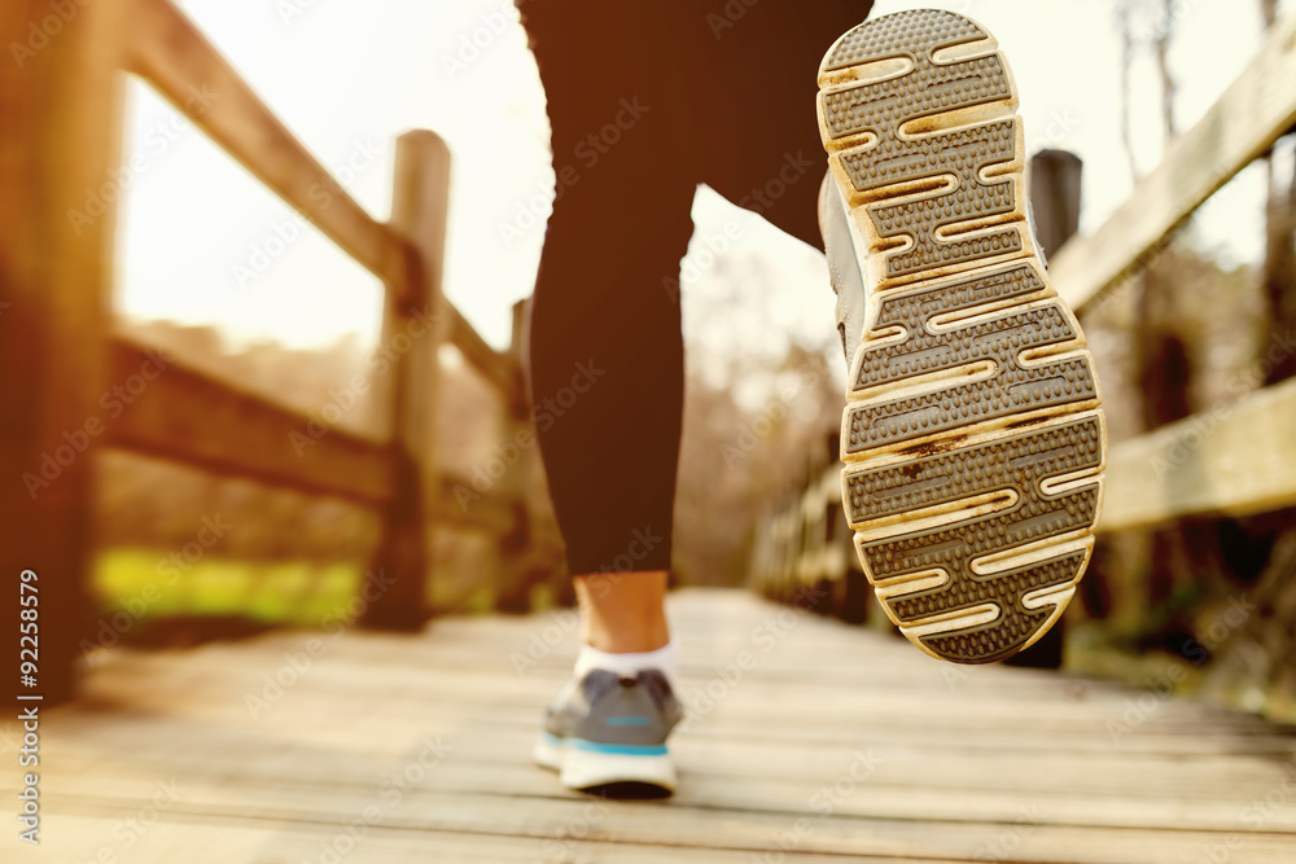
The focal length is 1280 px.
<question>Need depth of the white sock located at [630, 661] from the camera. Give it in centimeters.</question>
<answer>98.4 centimeters</answer>
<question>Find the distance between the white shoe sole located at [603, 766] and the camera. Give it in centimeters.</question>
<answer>93.7 centimeters</answer>
